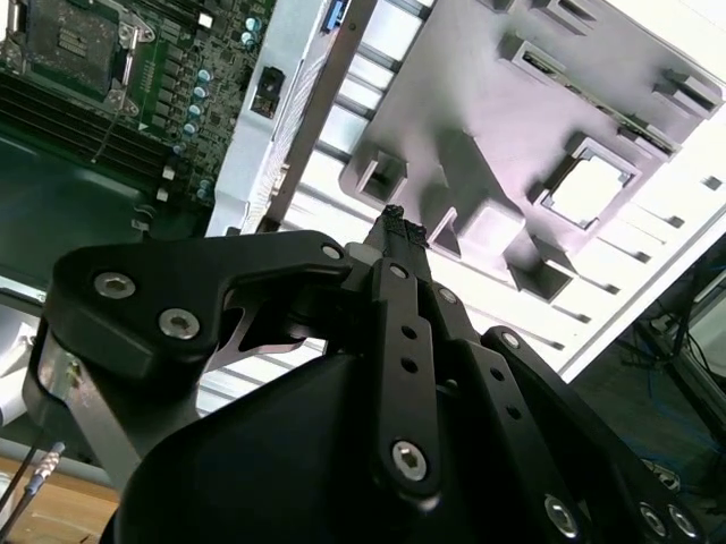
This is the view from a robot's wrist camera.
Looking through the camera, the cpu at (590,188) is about 350 millimetres away.
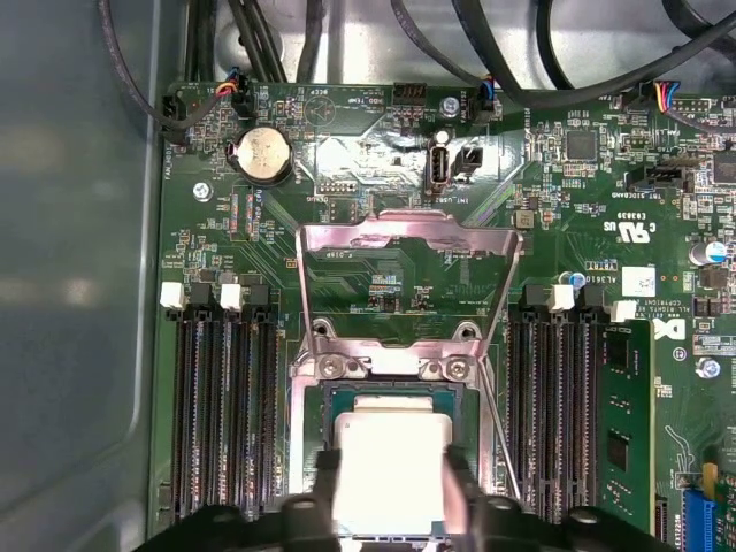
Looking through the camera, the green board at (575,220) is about 176 millimetres away.
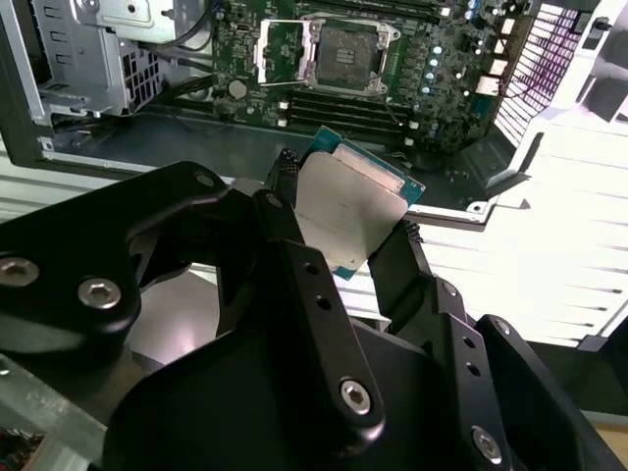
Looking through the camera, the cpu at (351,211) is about 145 millimetres away.
